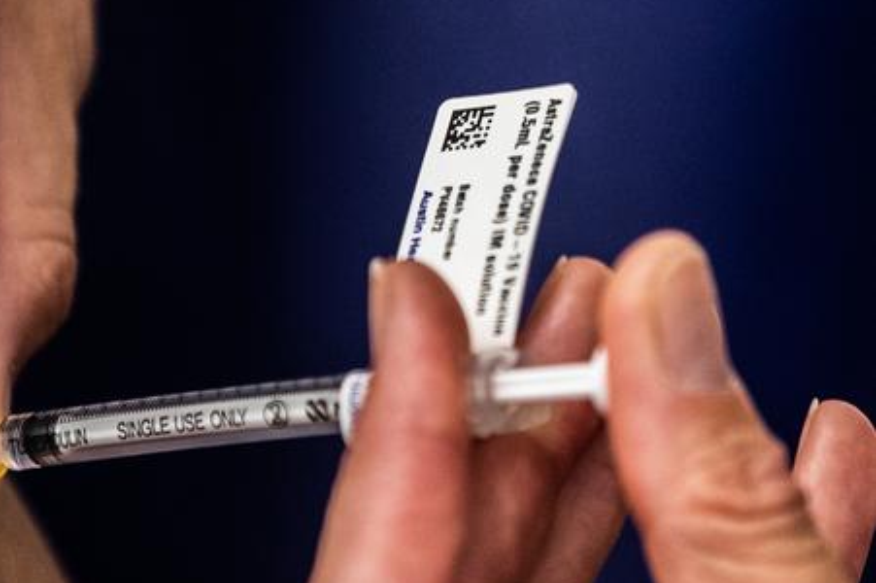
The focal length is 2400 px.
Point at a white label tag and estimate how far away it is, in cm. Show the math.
Pixel: (486, 201)
Endpoints: (472, 350), (507, 94)
Apparent size = √((507 - 472)² + (350 - 94)²) = 258 px
True size ≈ 3.7 cm
Depth = focal length · true size / apparent size = 2400 · 3.7 / 258 = 34.4 cm
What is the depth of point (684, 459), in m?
0.300
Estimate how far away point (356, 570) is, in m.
0.308
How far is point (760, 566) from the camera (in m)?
0.301
